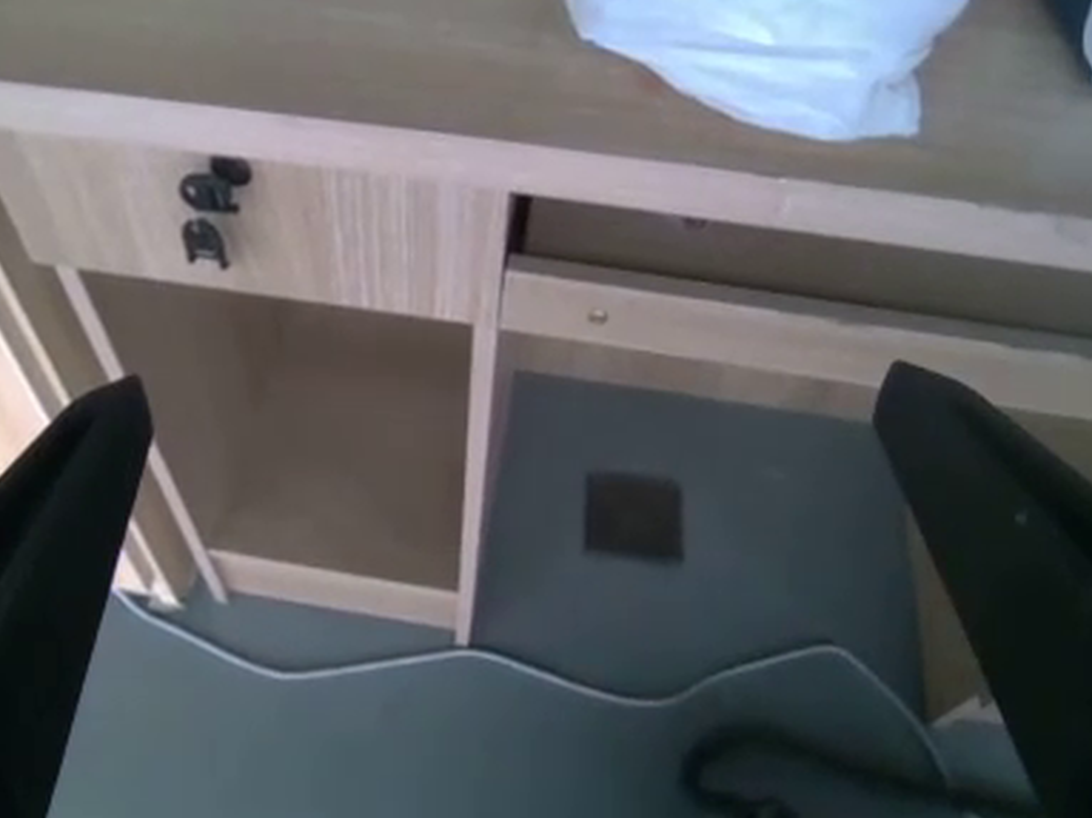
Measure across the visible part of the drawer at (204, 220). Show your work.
Physical size: about 26.1 cm
Edge pixels: (4, 195), (493, 258)
Size in pixels = sqrt((493 - 4)^2 + (258 - 195)^2) = 493 px
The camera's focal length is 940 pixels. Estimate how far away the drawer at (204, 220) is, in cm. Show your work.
Depth = focal length * physical size / size in pixels = 940 * 26.1 / 493 = 49.8 cm
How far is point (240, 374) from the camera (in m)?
0.89
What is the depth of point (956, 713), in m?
0.89
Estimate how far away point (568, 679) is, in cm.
93.3
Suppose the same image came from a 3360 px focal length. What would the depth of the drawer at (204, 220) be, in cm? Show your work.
Depth = focal length * physical size / size in pixels = 3360 * 26.1 / 493 = 177.9 cm
